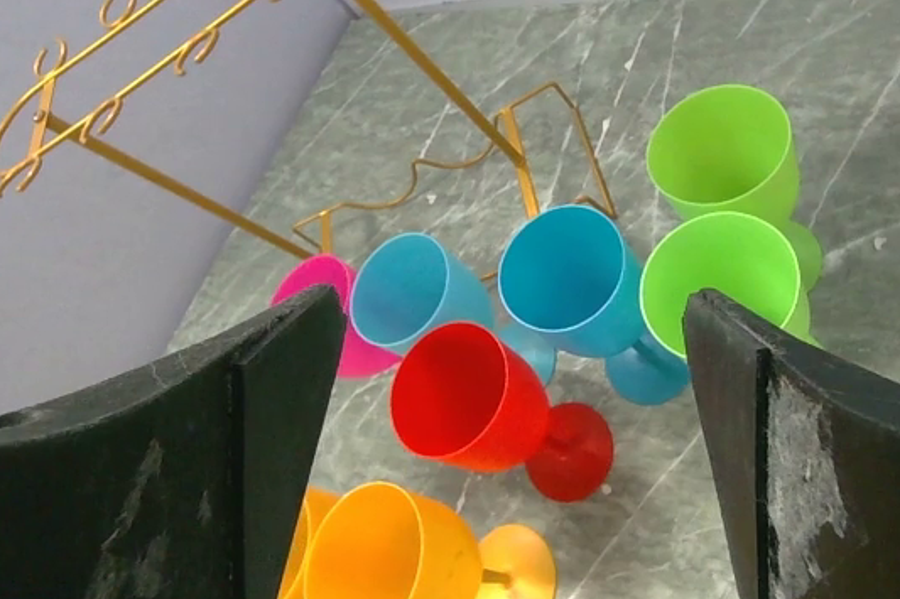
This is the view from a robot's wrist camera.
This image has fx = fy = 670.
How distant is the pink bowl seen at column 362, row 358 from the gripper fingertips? Roughly 14.8 in.
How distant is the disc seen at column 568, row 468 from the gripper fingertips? Roughly 15.3 in.
